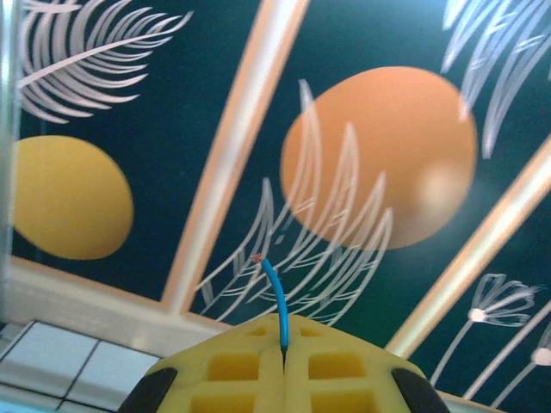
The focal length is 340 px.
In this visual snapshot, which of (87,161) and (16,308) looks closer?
(87,161)

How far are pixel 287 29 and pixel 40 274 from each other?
46.7 cm

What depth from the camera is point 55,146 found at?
1.314 feet

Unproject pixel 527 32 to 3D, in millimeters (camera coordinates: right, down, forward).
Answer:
(252, -176, 336)

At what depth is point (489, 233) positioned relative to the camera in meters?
0.436

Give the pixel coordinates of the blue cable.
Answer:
(275, 288)

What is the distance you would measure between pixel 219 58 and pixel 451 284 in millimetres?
420

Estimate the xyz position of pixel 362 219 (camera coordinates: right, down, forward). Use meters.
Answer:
(0.113, 0.014, 0.433)

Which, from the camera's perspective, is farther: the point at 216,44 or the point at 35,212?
the point at 35,212

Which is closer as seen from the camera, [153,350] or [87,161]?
[87,161]

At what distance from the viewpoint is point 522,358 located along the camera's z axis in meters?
0.532

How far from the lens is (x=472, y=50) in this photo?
1.130 feet

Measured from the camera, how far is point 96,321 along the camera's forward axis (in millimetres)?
524

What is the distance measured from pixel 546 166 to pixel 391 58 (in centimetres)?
22.9

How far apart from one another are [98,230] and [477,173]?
0.483 meters

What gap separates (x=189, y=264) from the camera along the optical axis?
47.1cm

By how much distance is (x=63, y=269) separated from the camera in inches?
18.93

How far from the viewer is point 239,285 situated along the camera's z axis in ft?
1.588
